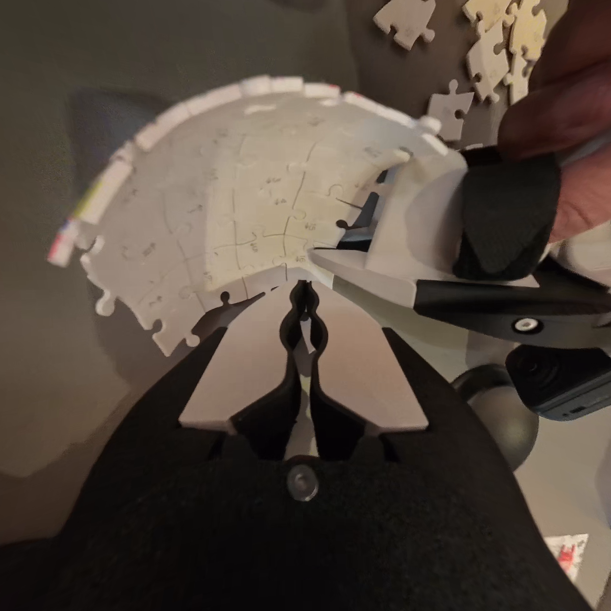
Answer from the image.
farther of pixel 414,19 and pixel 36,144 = Pixel 414,19.
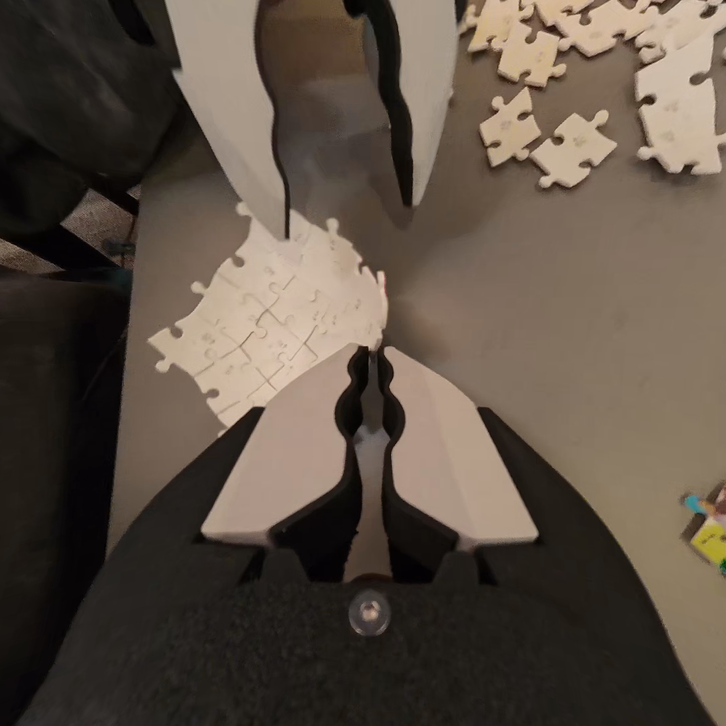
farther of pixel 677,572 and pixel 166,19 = Pixel 677,572.
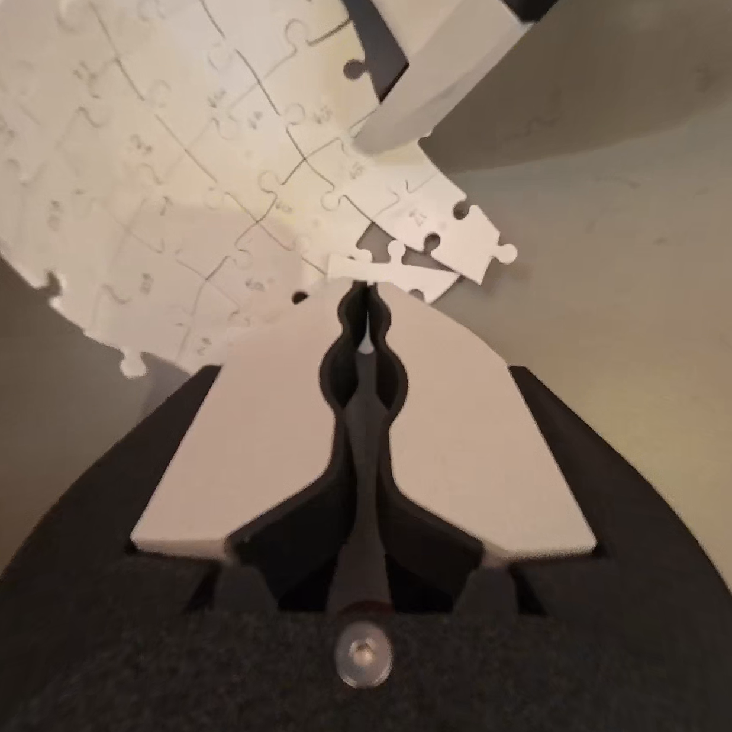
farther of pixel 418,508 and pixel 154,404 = Pixel 154,404.
